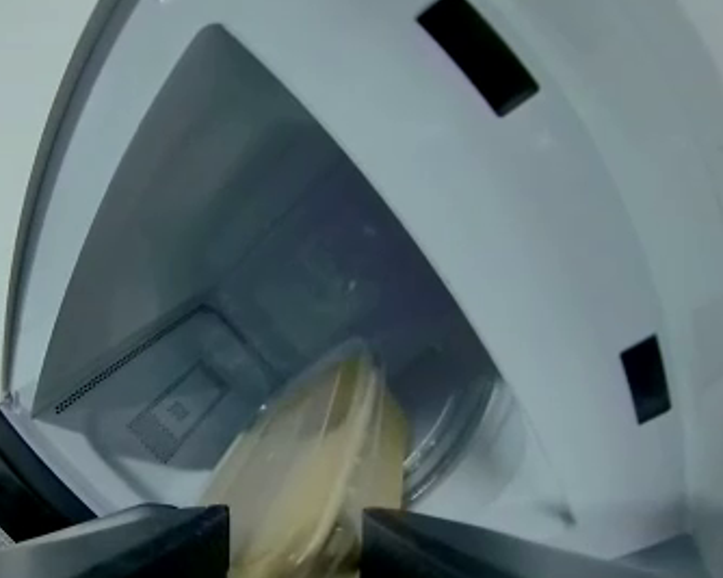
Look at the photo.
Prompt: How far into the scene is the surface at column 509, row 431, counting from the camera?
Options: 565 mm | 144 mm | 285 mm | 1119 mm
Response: 144 mm

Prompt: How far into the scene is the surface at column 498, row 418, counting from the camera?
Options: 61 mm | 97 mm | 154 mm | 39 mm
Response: 154 mm

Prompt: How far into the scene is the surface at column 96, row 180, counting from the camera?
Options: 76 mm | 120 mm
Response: 76 mm

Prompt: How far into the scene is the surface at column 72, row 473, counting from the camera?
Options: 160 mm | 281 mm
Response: 160 mm

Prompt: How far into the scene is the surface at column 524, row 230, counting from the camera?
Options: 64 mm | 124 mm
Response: 64 mm

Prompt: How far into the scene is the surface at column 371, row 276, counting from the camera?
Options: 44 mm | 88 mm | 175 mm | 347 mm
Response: 347 mm

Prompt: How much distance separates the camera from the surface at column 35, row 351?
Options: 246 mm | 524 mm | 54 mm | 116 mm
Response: 116 mm

